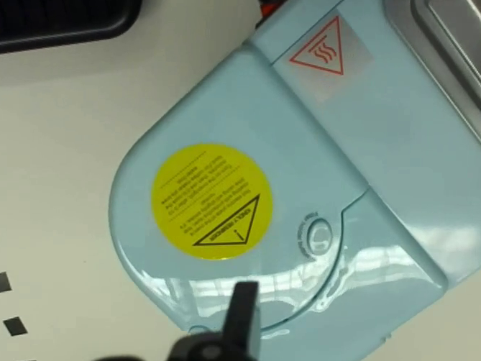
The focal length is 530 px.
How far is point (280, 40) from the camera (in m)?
0.26
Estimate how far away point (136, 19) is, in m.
0.44
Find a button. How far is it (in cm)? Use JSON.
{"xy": [318, 231], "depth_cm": 29.2}
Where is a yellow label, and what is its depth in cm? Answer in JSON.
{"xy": [210, 191], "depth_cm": 28.4}
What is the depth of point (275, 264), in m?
0.30
